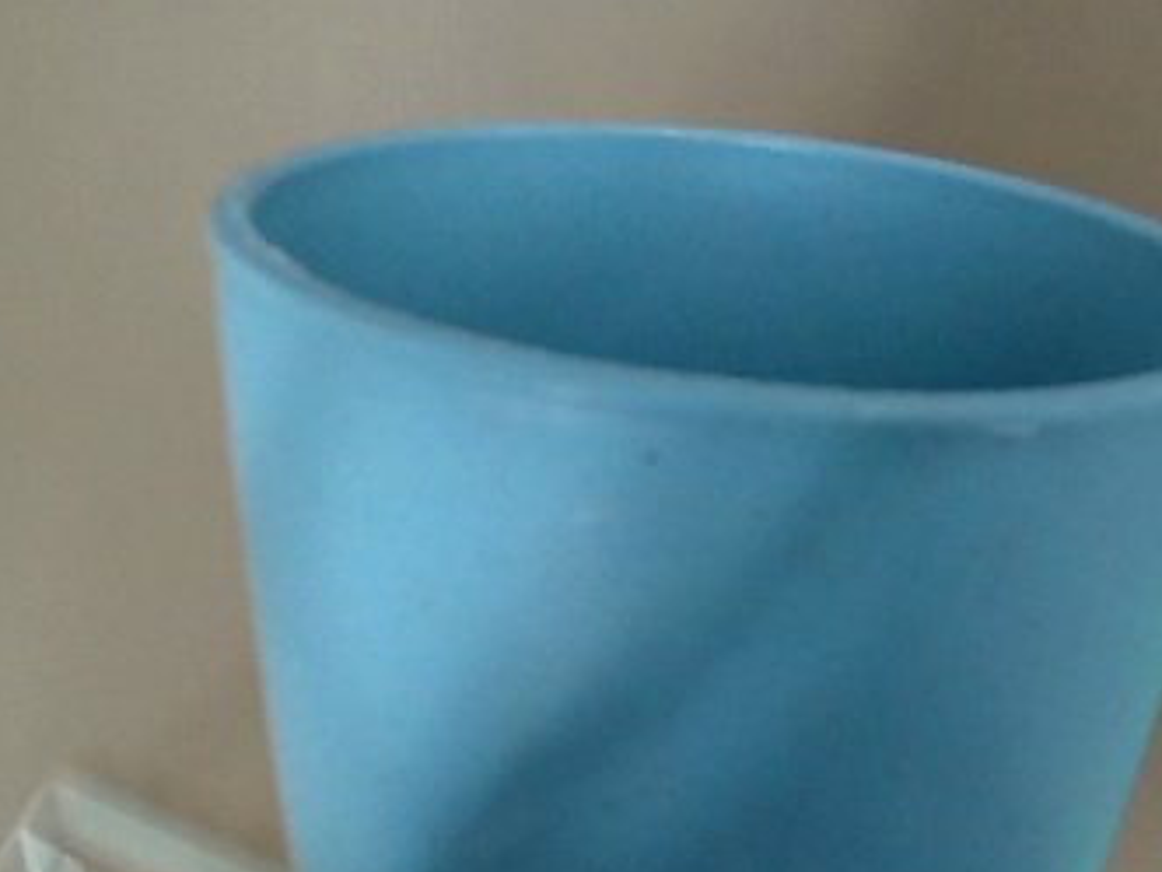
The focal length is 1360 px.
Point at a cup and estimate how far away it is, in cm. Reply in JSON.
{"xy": [736, 499], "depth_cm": 7.5}
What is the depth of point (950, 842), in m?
0.093
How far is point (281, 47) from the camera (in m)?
0.411
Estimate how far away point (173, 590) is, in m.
0.466
